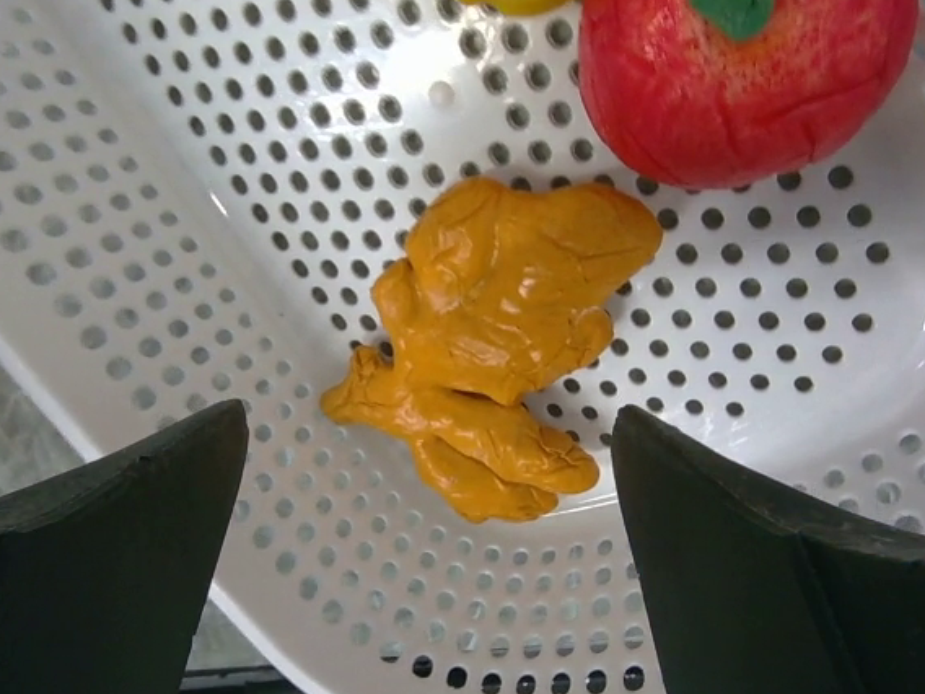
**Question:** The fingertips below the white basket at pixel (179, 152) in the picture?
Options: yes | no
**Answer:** yes

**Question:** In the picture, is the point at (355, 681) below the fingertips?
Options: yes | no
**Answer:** yes

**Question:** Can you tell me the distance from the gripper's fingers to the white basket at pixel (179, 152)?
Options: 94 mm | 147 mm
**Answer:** 147 mm

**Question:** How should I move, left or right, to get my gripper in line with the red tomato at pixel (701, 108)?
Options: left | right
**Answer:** right

